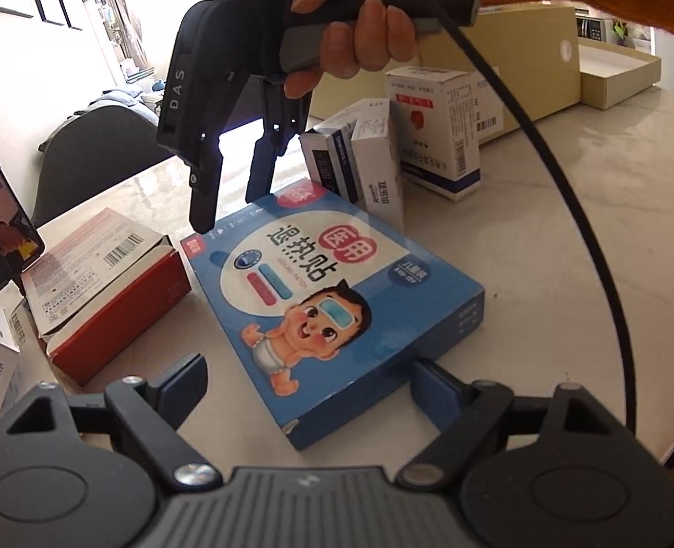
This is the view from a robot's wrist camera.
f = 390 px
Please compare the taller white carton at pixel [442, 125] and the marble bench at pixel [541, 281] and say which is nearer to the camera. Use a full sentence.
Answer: In the comparison between the taller white carton at pixel [442, 125] and the marble bench at pixel [541, 281], the closer to the camera is the marble bench.
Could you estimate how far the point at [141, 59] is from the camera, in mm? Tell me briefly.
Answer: The depth of the point at [141, 59] is 3587 mm.
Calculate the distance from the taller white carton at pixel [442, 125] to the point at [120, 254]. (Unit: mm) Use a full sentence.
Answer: Between the taller white carton at pixel [442, 125] and the point at [120, 254], the distance is 220 mm.
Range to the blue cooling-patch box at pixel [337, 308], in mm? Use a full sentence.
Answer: The depth of the blue cooling-patch box at pixel [337, 308] is 172 mm.
